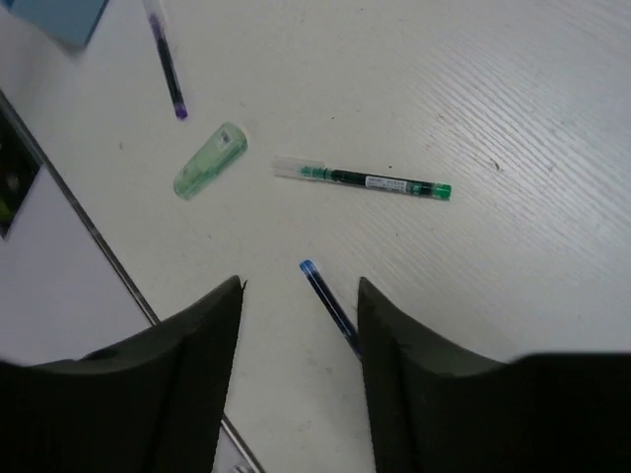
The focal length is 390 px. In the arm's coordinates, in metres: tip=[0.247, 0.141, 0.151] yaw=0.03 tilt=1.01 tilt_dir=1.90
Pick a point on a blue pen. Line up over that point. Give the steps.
Blue pen: pixel (327, 301)
Spot straight below the gripper: (390, 275)
Gap right in the picture ≈ -0.048 m
Gap up in the picture ≈ -0.021 m
Picture right, in the arm's axes = (cos(yaw), sin(yaw)) = (cos(0.03), sin(0.03)) = (1.000, 0.030)
Picture up, in the arm's axes = (-sin(yaw), cos(yaw)) = (-0.030, 1.000)
Move = gap right × picture right + gap up × picture up = -0.048 × (1.000, 0.030) + (-0.021) × (-0.030, 1.000) = (-0.047, -0.022) m
New position = tip + move = (0.247, 0.141) + (-0.047, -0.022) = (0.200, 0.119) m
Length of the move = √((-0.047)² + (-0.022)²) = 0.052 m
Already lined up (within 0.02 m)? 0.052 ≥ 0.02, so no
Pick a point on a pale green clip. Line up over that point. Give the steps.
Pale green clip: pixel (209, 161)
Spot straight below the gripper: (390, 275)
Gap right in the picture ≈ -0.156 m
Gap up in the picture ≈ 0.096 m
Picture right, in the arm's axes = (cos(yaw), sin(yaw)) = (cos(0.03), sin(0.03)) = (1.000, 0.030)
Picture up, in the arm's axes = (-sin(yaw), cos(yaw)) = (-0.030, 1.000)
Move = gap right × picture right + gap up × picture up = -0.156 × (1.000, 0.030) + 0.096 × (-0.030, 1.000) = (-0.159, 0.091) m
New position = tip + move = (0.247, 0.141) + (-0.159, 0.091) = (0.088, 0.232) m
Length of the move = √((-0.159)² + 0.091²) = 0.183 m
Already lined up (within 0.02 m)? 0.183 ≥ 0.02, so no
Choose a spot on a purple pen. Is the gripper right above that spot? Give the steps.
Purple pen: pixel (169, 71)
Spot straight below the gripper: (390, 275)
Gap right in the picture ≈ -0.213 m
Gap up in the picture ≈ 0.190 m
Picture right, in the arm's axes = (cos(yaw), sin(yaw)) = (cos(0.03), sin(0.03)) = (1.000, 0.030)
Picture up, in the arm's axes = (-sin(yaw), cos(yaw)) = (-0.030, 1.000)
Move = gap right × picture right + gap up × picture up = -0.213 × (1.000, 0.030) + 0.190 × (-0.030, 1.000) = (-0.219, 0.184) m
New position = tip + move = (0.247, 0.141) + (-0.219, 0.184) = (0.028, 0.325) m
Length of the move = √((-0.219)² + 0.184²) = 0.286 m
Lined up (within 0.02 m)? 0.286 ≥ 0.02, so no
